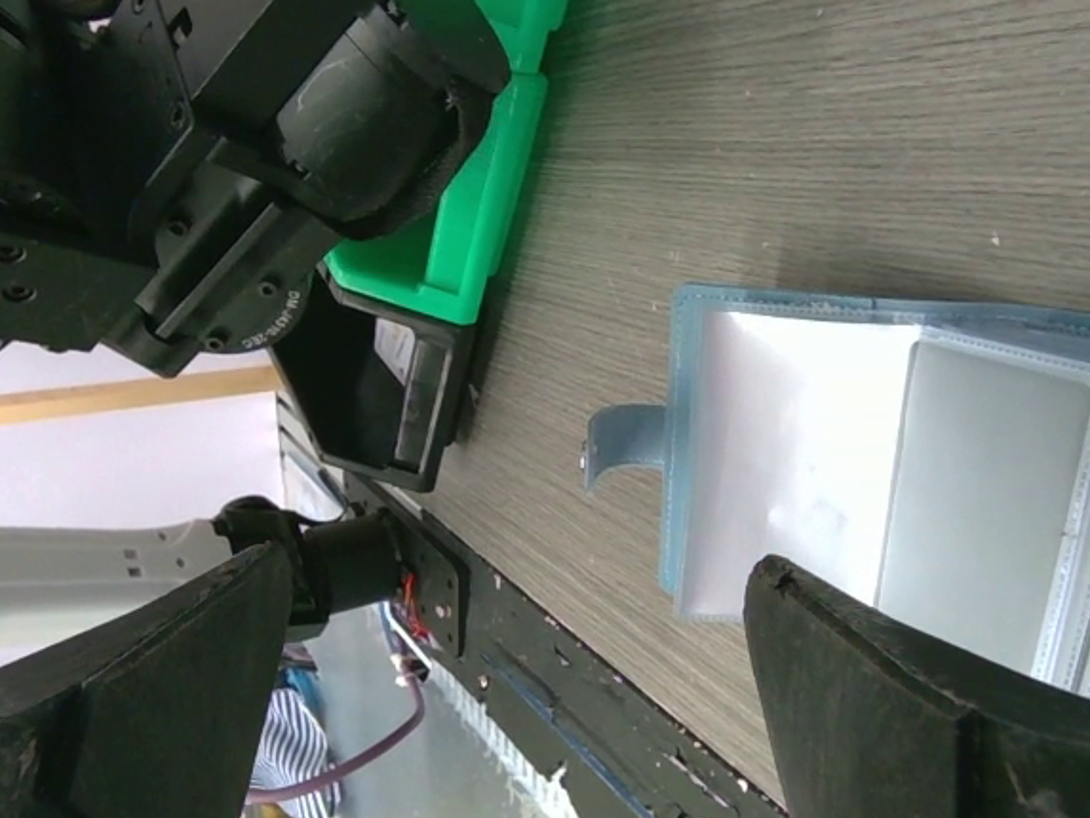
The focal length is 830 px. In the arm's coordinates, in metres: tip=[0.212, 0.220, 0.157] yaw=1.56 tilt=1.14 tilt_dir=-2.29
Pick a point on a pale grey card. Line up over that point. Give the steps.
Pale grey card: pixel (990, 493)
Spot straight below the gripper: (919, 477)
Error right in the picture ≈ 0.022 m
Error up in the picture ≈ 0.001 m
Picture right, in the arm's axes = (cos(yaw), sin(yaw)) = (cos(1.56), sin(1.56)) = (0.011, 1.000)
Picture up, in the arm's axes = (-sin(yaw), cos(yaw)) = (-1.000, 0.011)
Move = error right * picture right + error up * picture up = 0.022 * (0.011, 1.000) + 0.001 * (-1.000, 0.011) = (-0.001, 0.022) m
New position = tip + move = (0.212, 0.220) + (-0.001, 0.022) = (0.211, 0.242) m
Length of the move = sqrt((-0.001)^2 + 0.022^2) = 0.022 m
Lined up before moving (within 0.02 m)? 0.022 >= 0.02, so no
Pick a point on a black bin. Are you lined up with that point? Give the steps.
Black bin: pixel (381, 408)
Spot straight below the gripper: (919, 477)
Error right in the picture ≈ -0.358 m
Error up in the picture ≈ -0.035 m (measured in the arm's xy plane; from this camera angle, the point appears above the landing spot)
Picture right, in the arm's axes = (cos(yaw), sin(yaw)) = (cos(1.56), sin(1.56)) = (0.011, 1.000)
Picture up, in the arm's axes = (-sin(yaw), cos(yaw)) = (-1.000, 0.011)
Move = error right * picture right + error up * picture up = -0.358 * (0.011, 1.000) + (-0.035) * (-1.000, 0.011) = (0.031, -0.358) m
New position = tip + move = (0.212, 0.220) + (0.031, -0.358) = (0.243, -0.138) m
Length of the move = sqrt(0.031^2 + (-0.358)^2) = 0.359 m
Lined up (within 0.02 m)? 0.359 >= 0.02, so no
